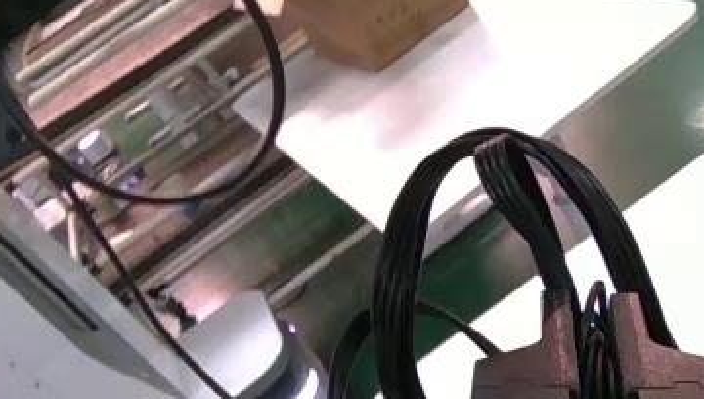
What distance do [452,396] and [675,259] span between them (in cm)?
27.5

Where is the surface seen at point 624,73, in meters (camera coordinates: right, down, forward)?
(0.409, -0.192, 1.261)

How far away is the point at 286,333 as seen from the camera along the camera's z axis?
203.0 centimetres

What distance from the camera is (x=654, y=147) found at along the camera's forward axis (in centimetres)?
232.3

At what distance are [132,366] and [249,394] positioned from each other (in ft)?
0.802

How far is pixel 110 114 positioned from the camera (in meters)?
2.310

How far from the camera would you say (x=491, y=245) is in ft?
7.825

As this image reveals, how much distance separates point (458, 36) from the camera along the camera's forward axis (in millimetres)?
1748

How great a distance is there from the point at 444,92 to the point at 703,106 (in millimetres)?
1137

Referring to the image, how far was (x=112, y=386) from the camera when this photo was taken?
6.078ft

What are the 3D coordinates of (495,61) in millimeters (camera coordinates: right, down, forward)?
(259, -244, 1539)

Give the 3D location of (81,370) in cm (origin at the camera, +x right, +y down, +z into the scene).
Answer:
(-53.2, 35.0, 182.6)

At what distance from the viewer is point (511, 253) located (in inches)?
90.86

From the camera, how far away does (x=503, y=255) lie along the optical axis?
7.593 ft

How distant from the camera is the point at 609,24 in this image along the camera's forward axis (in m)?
1.409

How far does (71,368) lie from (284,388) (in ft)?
1.426
